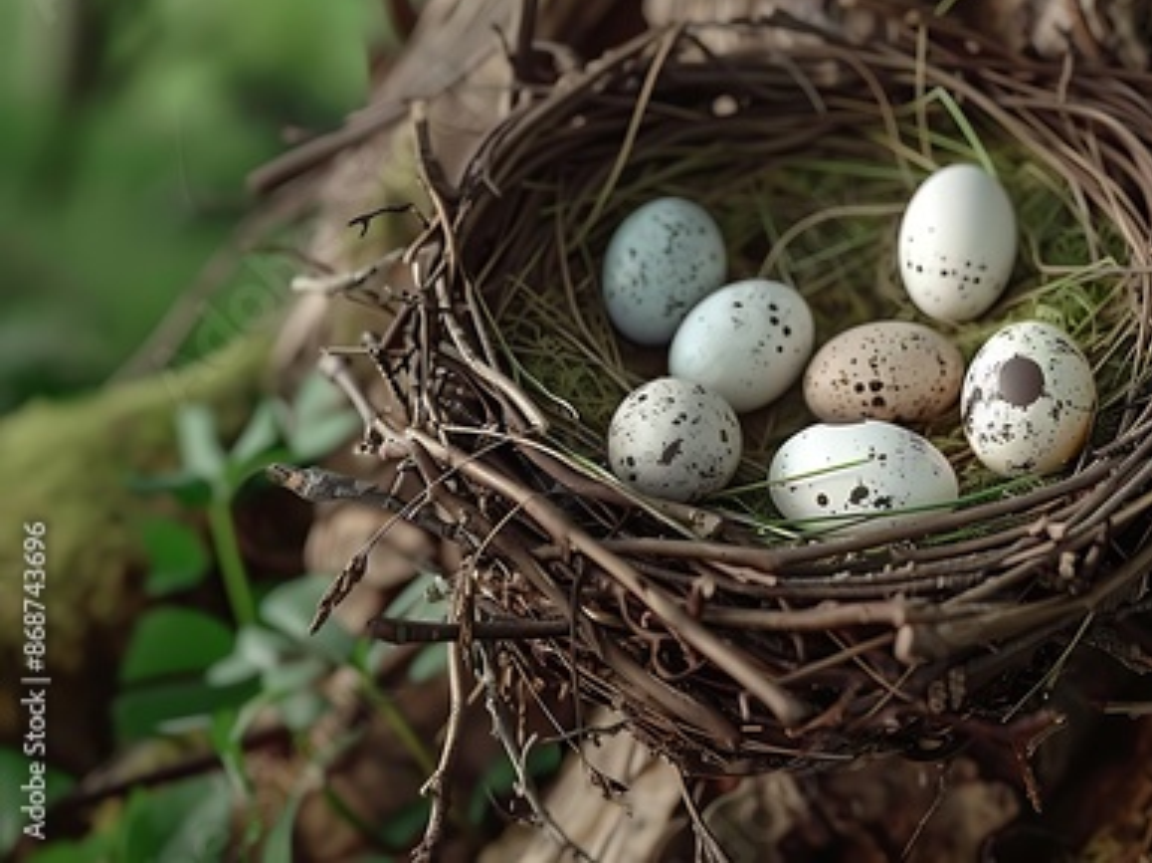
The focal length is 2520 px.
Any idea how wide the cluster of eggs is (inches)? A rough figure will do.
3 in.
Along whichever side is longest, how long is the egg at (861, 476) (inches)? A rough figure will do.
1 in.
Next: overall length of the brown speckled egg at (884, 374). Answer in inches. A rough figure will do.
1 in.
